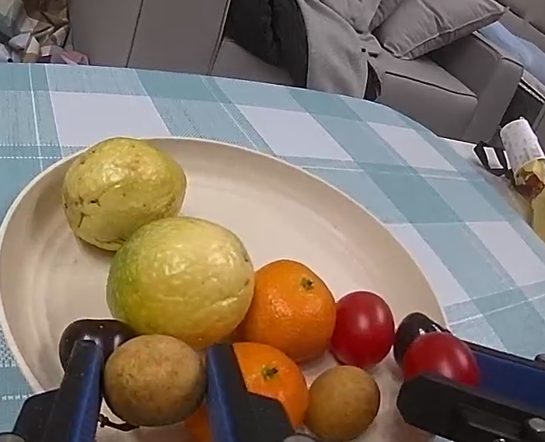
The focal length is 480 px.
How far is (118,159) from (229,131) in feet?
0.58

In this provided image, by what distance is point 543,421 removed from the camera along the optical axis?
0.12 m

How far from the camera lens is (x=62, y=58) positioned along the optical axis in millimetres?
1092

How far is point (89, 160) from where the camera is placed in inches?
6.99

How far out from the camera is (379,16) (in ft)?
4.35

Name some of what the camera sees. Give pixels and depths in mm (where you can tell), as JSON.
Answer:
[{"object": "small brown fruit", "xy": [155, 380], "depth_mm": 108}, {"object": "dark plum", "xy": [73, 340]}]

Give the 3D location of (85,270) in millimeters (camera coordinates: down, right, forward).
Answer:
(21, -77, 186)

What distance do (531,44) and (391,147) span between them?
203.9 cm

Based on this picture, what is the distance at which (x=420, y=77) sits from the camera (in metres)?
1.30

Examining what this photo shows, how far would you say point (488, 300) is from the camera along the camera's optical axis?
0.984ft

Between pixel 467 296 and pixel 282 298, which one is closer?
pixel 282 298

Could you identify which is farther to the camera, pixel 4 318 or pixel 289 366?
pixel 289 366

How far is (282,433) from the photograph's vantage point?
8.9cm

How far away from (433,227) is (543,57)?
7.178 ft

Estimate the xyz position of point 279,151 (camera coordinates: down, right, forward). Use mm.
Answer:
(-51, 6, 347)

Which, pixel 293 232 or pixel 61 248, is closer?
pixel 61 248

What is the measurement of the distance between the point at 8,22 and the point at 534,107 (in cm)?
169.6

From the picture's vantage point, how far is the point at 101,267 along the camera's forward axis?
0.628 ft
